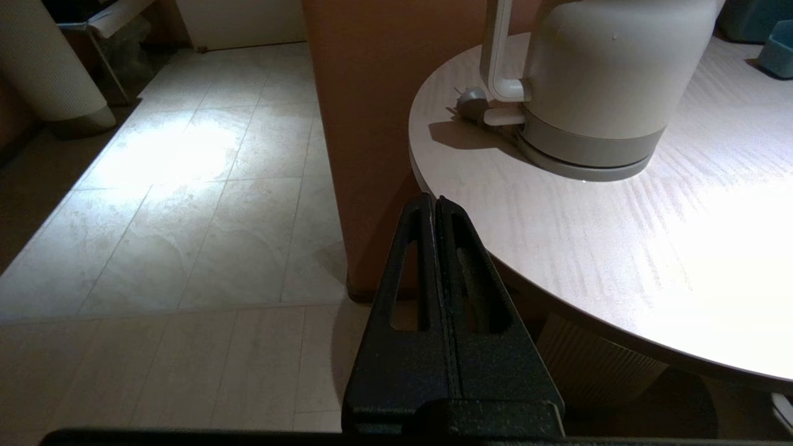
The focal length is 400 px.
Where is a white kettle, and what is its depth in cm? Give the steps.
Position in the image: (615, 48)
Endpoints: (489, 90), (683, 90)
Size in the image = 683 - 489 = 194 px
Physical size ≈ 16.4 cm
Depth = focal length * physical size / size in the image = 400 * 16.4 / 194 = 33.8 cm
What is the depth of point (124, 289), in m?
1.325
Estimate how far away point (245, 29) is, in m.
2.647
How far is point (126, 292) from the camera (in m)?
1.317
